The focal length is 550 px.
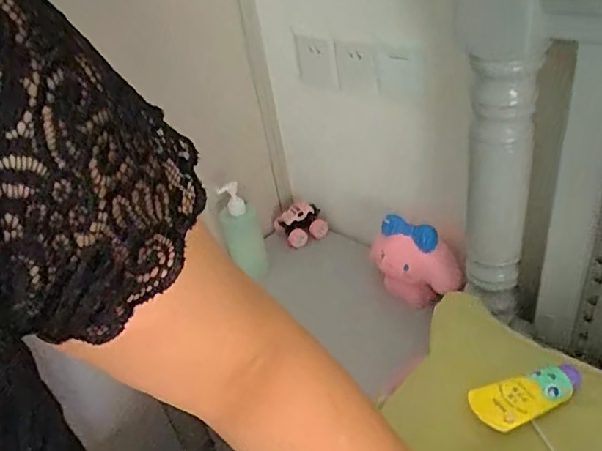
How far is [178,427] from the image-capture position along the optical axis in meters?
1.237

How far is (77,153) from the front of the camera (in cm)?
19.2

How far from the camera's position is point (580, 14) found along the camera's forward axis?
1.822ft

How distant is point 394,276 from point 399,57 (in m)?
0.350

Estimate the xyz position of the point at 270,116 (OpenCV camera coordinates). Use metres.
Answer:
(-0.062, -0.220, 1.112)

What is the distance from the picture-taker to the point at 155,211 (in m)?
0.220

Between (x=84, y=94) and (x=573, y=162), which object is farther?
(x=573, y=162)

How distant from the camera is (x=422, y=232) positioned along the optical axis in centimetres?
91.8

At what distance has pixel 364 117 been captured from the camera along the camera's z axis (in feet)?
3.261

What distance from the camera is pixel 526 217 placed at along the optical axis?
721mm

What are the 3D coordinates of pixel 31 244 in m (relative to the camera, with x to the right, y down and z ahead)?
(-0.094, 0.007, 0.192)

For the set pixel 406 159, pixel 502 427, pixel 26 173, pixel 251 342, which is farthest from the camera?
pixel 406 159

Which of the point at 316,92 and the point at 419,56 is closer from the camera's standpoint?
the point at 419,56

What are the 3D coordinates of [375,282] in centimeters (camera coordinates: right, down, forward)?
(14.9, 11.4, 111.2)

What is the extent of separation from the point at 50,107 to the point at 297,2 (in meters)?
0.836

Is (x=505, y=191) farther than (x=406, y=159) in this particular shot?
No

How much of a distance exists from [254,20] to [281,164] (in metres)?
0.292

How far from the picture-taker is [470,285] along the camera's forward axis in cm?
83.6

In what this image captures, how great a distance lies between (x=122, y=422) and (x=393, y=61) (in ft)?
3.157

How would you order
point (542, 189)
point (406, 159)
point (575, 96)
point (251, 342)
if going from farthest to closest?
point (406, 159) → point (542, 189) → point (575, 96) → point (251, 342)

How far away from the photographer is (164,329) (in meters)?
0.291

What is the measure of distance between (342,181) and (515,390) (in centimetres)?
63.3

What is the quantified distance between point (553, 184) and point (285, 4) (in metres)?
0.553
